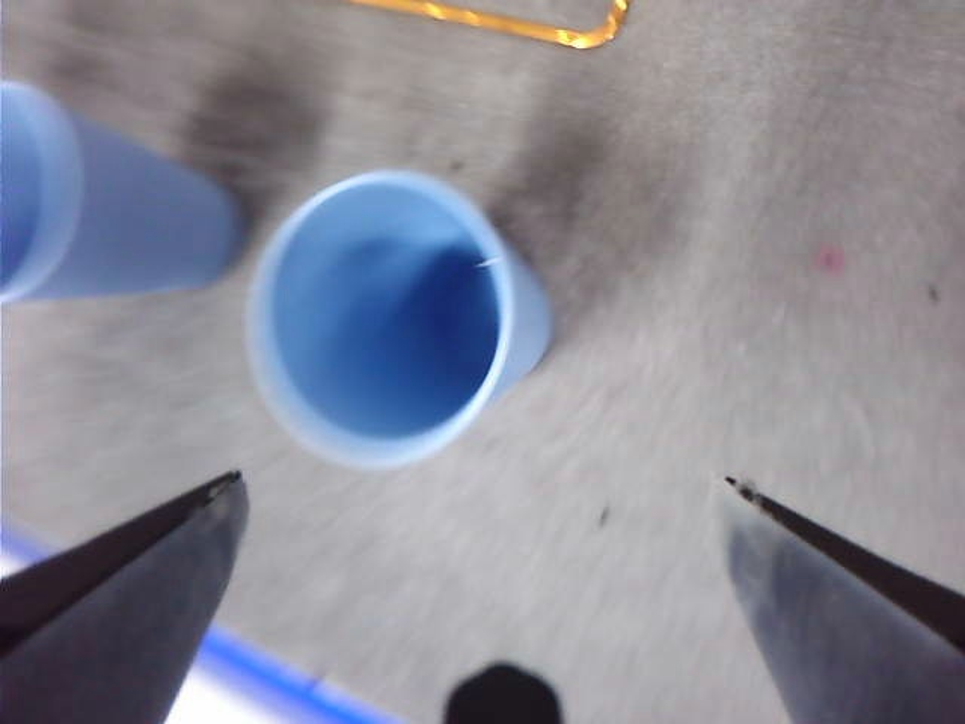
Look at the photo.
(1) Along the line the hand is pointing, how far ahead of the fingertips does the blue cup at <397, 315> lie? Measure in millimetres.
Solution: 159 millimeters.
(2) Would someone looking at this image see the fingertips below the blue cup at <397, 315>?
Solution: Yes.
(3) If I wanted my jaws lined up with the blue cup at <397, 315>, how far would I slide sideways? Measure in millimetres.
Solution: Left 40 millimeters.
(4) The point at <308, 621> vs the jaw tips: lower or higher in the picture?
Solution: Lower.
